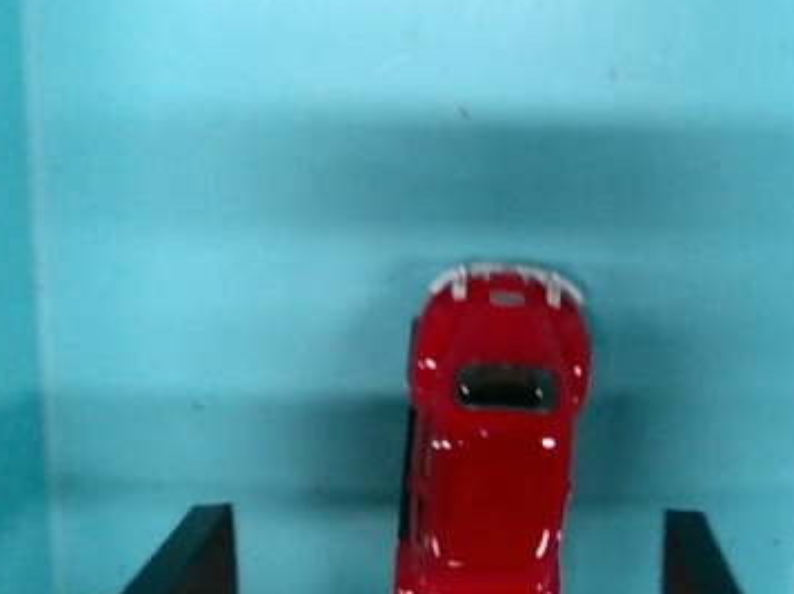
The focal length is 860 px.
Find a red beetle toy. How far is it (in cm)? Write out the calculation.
Location: (488, 461)
Edge pixels: (406, 459), (573, 470)
Apparent size = √((573 − 406)² + (470 − 459)²) = 167 px
Real size ≈ 4.1 cm
Depth = focal length × real size / apparent size = 860 × 4.1 / 167 = 21.1 cm
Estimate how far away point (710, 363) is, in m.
0.241
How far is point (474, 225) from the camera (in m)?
0.227
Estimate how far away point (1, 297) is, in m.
0.207
